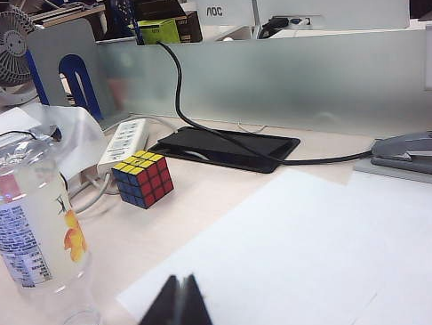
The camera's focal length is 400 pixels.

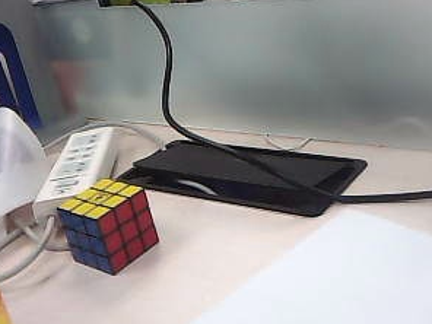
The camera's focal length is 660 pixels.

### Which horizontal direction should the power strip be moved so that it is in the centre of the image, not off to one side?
right

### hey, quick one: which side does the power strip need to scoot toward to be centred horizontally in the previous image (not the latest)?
right

